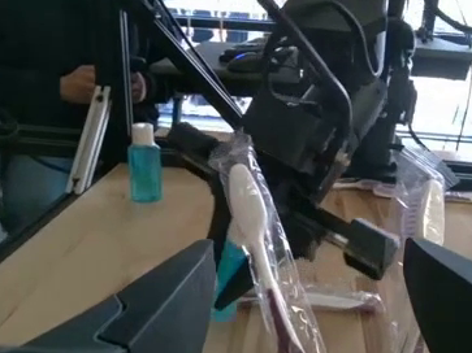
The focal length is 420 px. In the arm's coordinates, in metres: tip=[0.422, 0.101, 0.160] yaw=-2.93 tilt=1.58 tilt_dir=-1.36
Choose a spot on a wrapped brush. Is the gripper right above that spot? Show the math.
Wrapped brush: at (256, 247)
Where the gripper would land: below the picture
Gap right in the picture ≈ -0.018 m
Gap up in the picture ≈ 0.061 m
Picture right, in the arm's axes = (cos(yaw), sin(yaw)) = (cos(-2.93), sin(-2.93)) = (-0.978, -0.210)
Picture up, in the arm's axes = (-sin(yaw), cos(yaw)) = (0.210, -0.978)
Move = gap right · picture right + gap up · picture up = -0.018 · (-0.978, -0.210) + 0.061 · (0.210, -0.978) = (0.030, -0.056) m
Goal = tip + move = (0.422, 0.101) + (0.030, -0.056) = (0.452, 0.045) m
Distance to move = √(0.030² + (-0.056)²) = 0.064 m
Lined up (within 0.02 m)? 0.064 ≥ 0.02, so no
